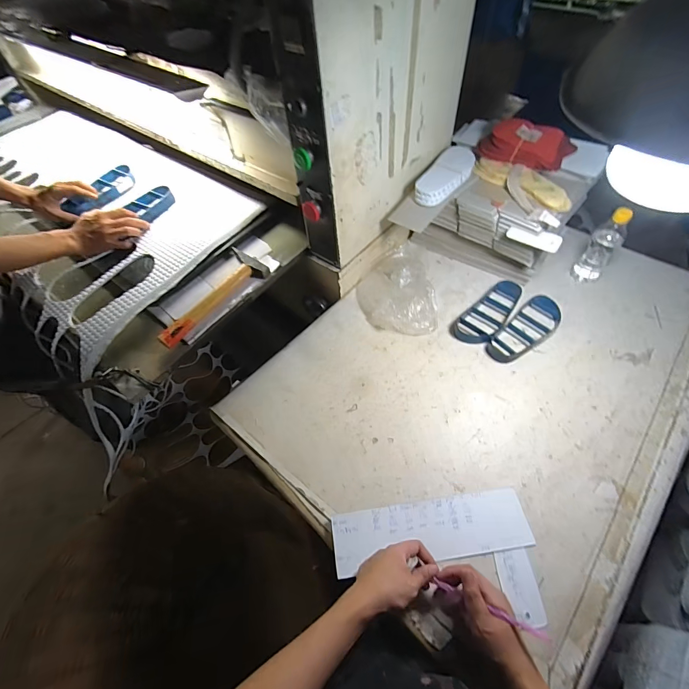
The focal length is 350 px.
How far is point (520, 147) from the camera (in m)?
0.783
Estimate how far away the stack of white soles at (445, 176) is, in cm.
84.4
